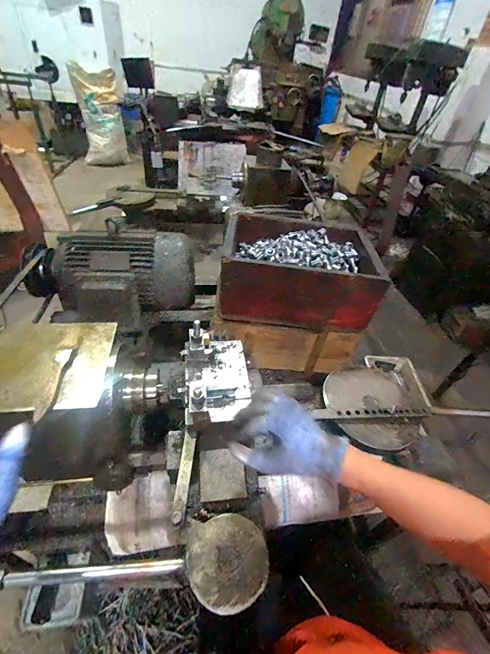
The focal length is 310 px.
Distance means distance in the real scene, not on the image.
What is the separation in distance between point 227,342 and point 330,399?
0.234 meters

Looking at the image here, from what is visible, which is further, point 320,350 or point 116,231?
point 320,350

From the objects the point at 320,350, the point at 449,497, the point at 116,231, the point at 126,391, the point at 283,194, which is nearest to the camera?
the point at 449,497

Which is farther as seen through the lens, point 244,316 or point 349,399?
point 244,316

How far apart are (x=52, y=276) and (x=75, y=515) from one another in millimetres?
510

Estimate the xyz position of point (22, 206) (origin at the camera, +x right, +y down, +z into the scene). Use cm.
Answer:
(-58.6, -31.7, 80.9)

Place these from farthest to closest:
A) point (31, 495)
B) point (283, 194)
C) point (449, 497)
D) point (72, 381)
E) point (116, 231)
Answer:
point (283, 194), point (116, 231), point (31, 495), point (72, 381), point (449, 497)

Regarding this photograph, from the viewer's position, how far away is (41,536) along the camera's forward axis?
1.784ft

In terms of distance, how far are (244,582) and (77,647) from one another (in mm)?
935

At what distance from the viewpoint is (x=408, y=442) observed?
22.57 inches

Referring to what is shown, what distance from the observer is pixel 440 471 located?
0.648 meters

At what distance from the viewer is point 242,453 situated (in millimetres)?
357

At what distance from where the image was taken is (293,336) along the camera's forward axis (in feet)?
2.512

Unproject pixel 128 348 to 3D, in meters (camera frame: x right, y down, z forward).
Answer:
(-0.273, 0.051, 0.723)

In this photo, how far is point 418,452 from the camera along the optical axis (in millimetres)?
668

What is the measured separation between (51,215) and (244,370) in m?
0.708

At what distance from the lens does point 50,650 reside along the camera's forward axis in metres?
0.890

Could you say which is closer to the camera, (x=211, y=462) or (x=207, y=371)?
(x=211, y=462)

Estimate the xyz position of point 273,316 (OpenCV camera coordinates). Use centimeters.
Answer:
(6.6, -2.6, 72.7)

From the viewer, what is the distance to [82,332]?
465 mm

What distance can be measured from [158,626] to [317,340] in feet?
3.057

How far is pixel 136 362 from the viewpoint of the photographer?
2.407 feet

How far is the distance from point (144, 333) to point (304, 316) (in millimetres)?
389
